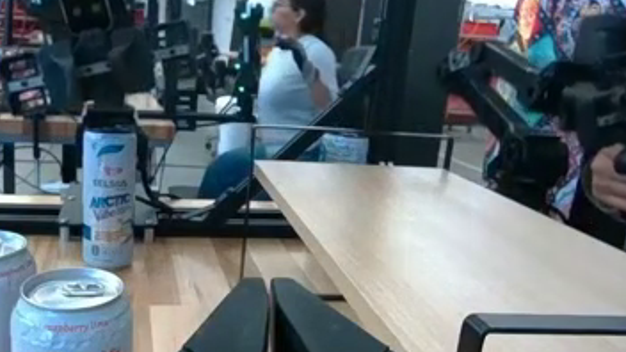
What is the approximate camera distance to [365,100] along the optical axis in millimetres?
804

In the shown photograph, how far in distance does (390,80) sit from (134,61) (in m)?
0.382

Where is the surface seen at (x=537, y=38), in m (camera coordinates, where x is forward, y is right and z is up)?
(2.757, 0.972, 0.603)

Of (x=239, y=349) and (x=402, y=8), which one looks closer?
(x=239, y=349)

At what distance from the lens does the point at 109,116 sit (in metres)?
0.611

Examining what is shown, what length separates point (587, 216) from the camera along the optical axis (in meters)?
2.571

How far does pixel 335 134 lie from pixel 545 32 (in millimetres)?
2286

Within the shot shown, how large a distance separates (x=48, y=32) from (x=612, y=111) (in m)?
0.513

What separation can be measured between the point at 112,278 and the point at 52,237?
45.1 cm

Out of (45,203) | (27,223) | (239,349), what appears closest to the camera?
(239,349)

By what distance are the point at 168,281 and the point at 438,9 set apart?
3.344m

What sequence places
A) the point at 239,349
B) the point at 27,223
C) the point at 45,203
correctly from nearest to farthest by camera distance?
1. the point at 239,349
2. the point at 27,223
3. the point at 45,203

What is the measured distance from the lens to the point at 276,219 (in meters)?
0.825

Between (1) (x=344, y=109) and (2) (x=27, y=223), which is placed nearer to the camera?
(2) (x=27, y=223)

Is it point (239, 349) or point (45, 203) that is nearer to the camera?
point (239, 349)

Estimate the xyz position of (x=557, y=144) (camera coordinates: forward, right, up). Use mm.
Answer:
(895, 345, 43)

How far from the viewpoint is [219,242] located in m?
0.752

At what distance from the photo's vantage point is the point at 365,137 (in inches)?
28.73

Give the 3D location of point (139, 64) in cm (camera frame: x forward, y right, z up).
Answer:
(52.1, -16.1, 10.3)

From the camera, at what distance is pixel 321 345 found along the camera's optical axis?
0.076 m

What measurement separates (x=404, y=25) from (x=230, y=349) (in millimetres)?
753

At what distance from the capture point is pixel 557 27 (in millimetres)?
2649

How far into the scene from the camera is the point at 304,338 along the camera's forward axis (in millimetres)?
79
